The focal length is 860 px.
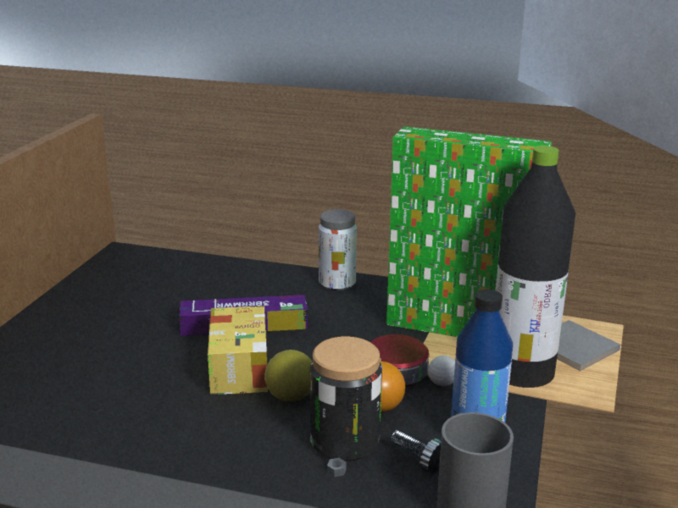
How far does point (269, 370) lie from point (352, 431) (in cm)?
15.7

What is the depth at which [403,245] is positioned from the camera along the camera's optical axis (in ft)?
3.967

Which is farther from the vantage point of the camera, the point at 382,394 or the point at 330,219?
the point at 330,219

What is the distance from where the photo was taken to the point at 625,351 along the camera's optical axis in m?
2.678

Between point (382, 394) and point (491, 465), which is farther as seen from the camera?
point (382, 394)

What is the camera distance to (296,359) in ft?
3.493

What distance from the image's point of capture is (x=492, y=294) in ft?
3.098

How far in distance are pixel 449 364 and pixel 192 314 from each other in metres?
0.378

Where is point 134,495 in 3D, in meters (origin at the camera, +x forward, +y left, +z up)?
(0.210, 0.050, -0.059)

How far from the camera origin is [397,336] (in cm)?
117.0

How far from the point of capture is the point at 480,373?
94.8cm

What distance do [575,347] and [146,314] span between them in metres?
0.632

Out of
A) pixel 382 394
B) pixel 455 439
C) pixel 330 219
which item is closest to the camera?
pixel 455 439

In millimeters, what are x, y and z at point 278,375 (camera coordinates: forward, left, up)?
(1057, 75, -150)

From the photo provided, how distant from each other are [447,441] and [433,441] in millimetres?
107

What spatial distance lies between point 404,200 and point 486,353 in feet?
1.027

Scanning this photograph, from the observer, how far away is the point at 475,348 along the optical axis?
94.1 cm

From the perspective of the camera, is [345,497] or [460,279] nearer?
[345,497]

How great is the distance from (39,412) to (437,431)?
493 mm

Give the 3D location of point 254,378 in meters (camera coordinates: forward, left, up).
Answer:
(1.099, 0.108, -0.159)

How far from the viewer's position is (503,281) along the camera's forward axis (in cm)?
108.3

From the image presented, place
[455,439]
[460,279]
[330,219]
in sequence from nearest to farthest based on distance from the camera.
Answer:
[455,439] < [460,279] < [330,219]

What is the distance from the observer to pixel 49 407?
1.076 meters
